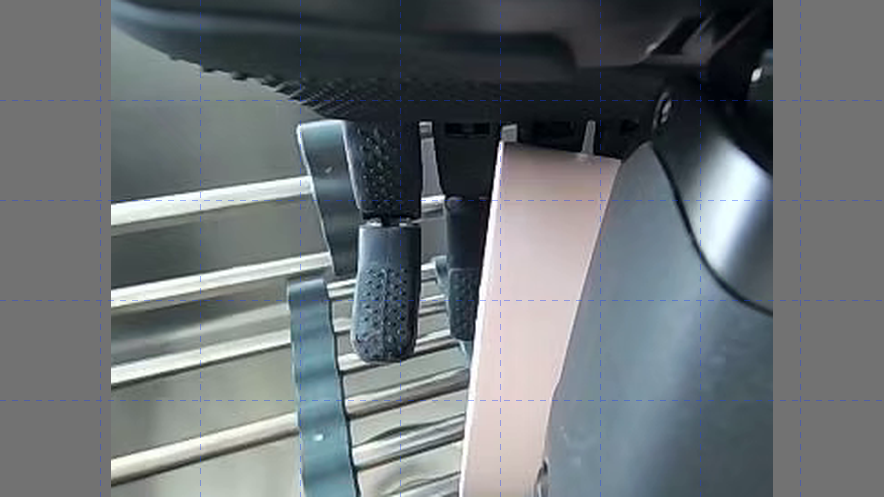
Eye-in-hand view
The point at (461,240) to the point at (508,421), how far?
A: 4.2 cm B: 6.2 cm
B
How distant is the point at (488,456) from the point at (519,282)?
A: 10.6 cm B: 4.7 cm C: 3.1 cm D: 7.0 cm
C
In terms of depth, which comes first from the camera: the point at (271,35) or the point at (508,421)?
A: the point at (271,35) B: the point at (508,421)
A
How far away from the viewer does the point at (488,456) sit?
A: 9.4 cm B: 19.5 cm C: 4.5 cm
A
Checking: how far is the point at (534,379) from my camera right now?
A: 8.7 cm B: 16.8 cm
A
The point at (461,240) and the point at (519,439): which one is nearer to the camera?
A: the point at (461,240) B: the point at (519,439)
B
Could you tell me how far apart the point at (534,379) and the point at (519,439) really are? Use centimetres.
1.2 cm
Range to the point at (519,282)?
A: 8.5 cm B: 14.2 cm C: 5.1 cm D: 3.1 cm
A
